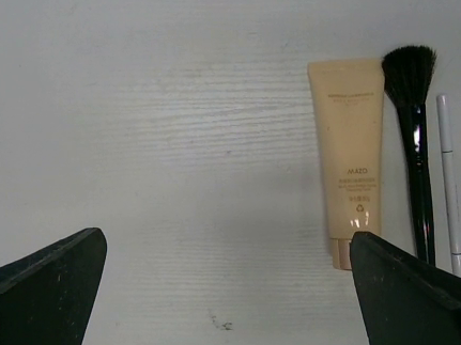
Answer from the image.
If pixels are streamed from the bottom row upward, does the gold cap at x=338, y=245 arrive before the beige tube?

Yes

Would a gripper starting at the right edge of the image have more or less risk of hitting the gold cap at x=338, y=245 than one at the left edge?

More

